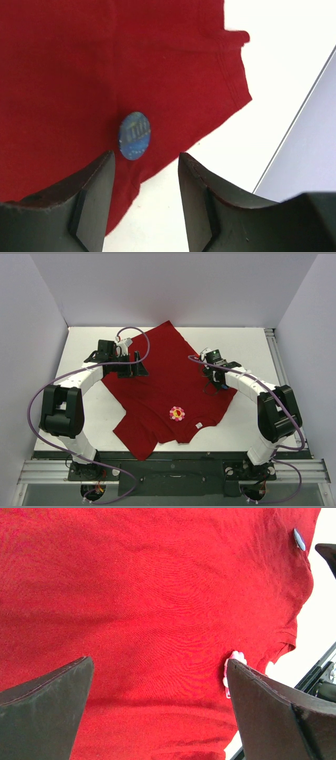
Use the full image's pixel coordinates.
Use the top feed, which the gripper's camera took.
Where does the small blue oval disc located at (134, 135) sit, left or right, with respect to the gripper? -> left
Robot, how far forward along the gripper's pointing direction is the small blue oval disc located at (134, 135) from your fingertips, in cm? -> 4.1
